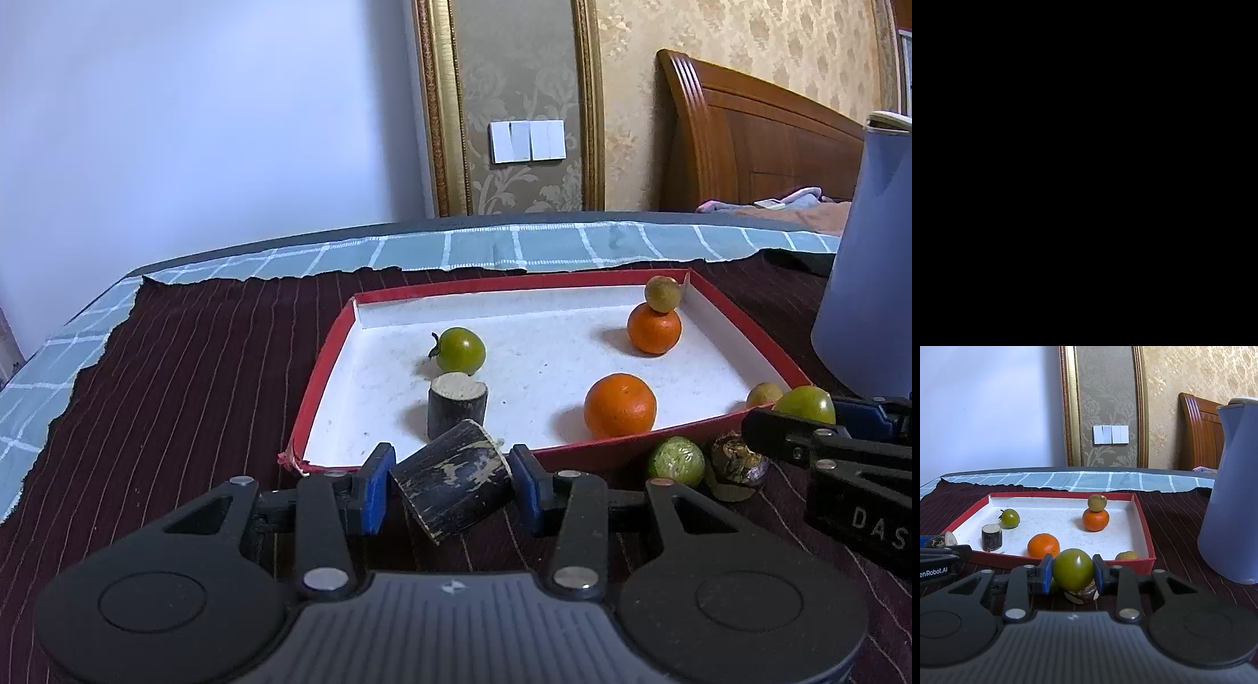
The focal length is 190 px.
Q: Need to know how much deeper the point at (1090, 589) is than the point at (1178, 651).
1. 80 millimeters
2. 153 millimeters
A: 2
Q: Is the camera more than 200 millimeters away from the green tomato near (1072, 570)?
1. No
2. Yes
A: 1
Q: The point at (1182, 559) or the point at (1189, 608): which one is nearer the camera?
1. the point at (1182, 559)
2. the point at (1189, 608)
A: 2
